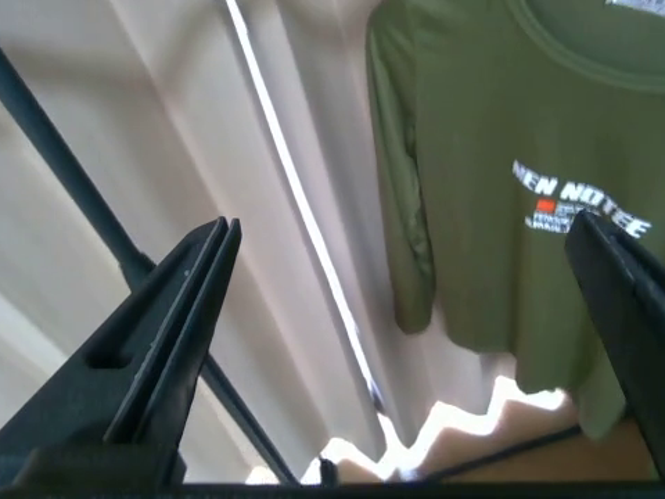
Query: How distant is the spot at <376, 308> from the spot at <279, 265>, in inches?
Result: Around 7.0 in, point to point.
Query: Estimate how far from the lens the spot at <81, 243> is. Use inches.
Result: 22.5 in.
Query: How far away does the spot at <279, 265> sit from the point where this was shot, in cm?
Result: The spot at <279, 265> sits about 69.9 cm away.
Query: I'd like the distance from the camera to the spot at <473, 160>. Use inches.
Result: Roughly 18.9 in from the viewpoint.
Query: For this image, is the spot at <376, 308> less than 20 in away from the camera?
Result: No.
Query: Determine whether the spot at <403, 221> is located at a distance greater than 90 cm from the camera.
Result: No.
